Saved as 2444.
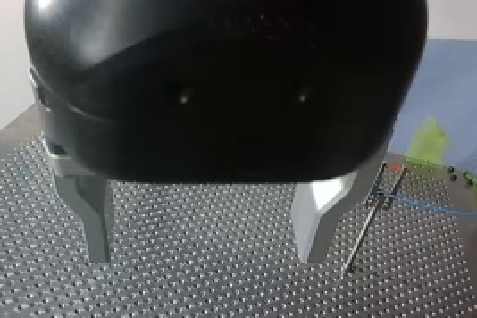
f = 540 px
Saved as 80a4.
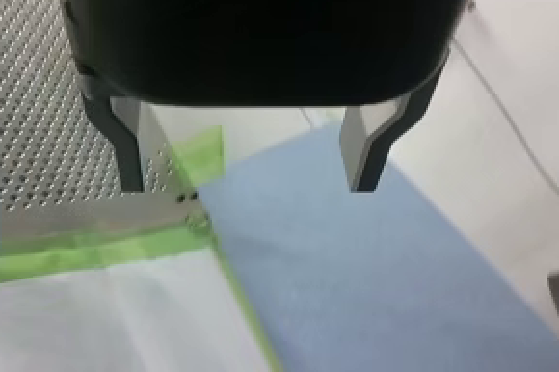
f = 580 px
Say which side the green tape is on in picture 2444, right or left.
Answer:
right
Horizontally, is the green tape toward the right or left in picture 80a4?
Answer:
left
